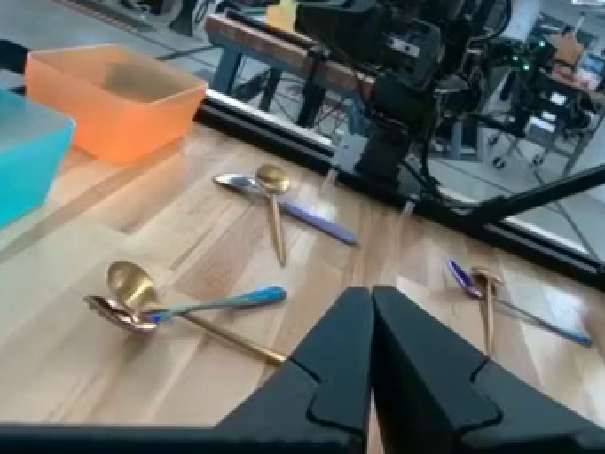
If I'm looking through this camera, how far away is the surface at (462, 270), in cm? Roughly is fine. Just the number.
61
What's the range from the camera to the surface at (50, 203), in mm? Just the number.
454
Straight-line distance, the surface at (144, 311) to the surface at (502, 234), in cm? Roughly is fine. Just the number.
53
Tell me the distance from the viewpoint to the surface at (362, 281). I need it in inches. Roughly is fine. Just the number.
21
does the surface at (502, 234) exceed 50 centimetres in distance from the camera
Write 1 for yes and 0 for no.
1
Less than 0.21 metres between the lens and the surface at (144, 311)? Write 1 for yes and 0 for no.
0
